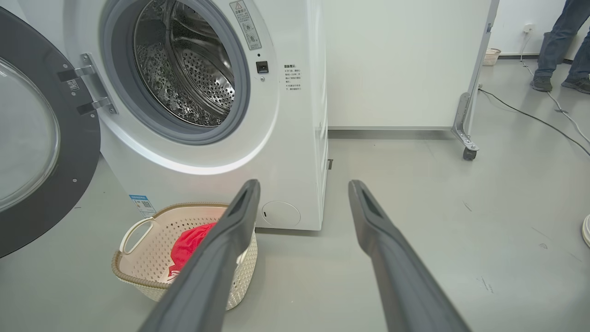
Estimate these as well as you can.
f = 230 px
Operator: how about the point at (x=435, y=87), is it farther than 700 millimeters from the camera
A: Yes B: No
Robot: A
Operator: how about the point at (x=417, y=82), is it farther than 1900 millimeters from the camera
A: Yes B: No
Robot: B
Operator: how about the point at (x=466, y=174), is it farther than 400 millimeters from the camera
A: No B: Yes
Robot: B
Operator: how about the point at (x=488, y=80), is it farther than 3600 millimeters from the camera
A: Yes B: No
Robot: B
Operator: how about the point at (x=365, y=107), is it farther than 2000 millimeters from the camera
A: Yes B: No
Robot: B
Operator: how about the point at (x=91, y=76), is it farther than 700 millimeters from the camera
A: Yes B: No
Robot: B
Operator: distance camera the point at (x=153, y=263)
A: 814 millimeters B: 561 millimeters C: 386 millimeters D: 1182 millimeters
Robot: B
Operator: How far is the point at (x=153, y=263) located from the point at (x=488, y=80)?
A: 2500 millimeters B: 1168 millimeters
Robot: A
